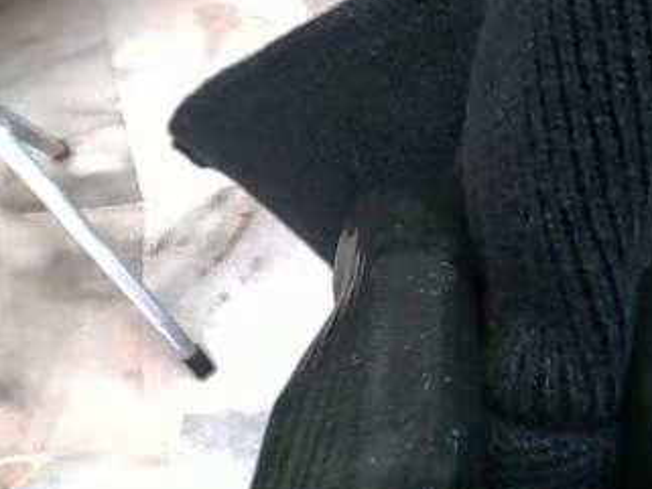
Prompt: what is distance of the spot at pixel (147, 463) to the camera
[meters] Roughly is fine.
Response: About 0.98 m from the camera.

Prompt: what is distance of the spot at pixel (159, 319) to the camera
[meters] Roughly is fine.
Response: About 0.98 m from the camera.

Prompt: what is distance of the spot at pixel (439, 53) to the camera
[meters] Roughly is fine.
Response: About 0.09 m from the camera.

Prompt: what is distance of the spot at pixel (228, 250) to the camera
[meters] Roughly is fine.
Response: About 1.10 m from the camera.

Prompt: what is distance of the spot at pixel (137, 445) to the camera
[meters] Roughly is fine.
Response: About 0.99 m from the camera.

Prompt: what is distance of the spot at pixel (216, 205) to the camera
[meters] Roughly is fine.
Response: About 1.15 m from the camera.

